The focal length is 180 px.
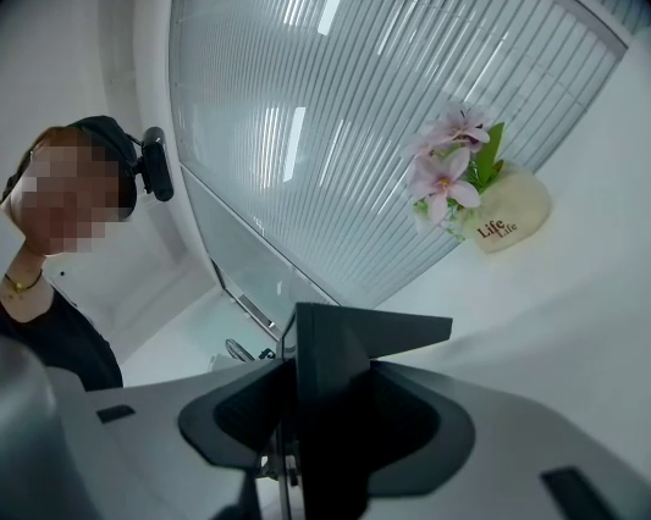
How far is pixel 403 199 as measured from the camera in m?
0.409

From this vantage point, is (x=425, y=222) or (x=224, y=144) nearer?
(x=425, y=222)

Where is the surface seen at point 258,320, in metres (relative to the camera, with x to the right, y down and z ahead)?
(-0.931, 0.830, 2.374)

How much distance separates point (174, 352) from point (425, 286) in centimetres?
299.4

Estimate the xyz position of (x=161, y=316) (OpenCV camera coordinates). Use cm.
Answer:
(-241.1, 79.8, 209.0)

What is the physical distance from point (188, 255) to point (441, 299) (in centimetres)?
344.9

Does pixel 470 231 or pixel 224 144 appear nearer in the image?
pixel 470 231

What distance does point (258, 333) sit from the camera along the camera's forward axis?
230.2 cm

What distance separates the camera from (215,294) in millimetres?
2442

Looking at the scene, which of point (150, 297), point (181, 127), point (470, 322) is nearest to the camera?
point (470, 322)

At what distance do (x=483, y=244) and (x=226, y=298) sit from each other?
2.842 m

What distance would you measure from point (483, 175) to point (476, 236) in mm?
84

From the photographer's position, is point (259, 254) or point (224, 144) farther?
point (259, 254)

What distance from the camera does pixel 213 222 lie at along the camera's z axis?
1.211 metres

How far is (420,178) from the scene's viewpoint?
0.543 feet

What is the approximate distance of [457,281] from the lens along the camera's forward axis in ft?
0.870

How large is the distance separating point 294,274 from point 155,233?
7.934ft

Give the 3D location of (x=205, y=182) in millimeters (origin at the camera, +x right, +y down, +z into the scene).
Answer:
(-710, -475, 952)

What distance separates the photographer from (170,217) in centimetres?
218.4

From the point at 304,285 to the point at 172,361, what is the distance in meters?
2.513

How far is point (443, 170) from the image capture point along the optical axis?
149 mm

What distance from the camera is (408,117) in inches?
12.05

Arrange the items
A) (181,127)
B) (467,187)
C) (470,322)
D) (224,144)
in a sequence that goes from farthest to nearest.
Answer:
(181,127) > (224,144) > (470,322) > (467,187)
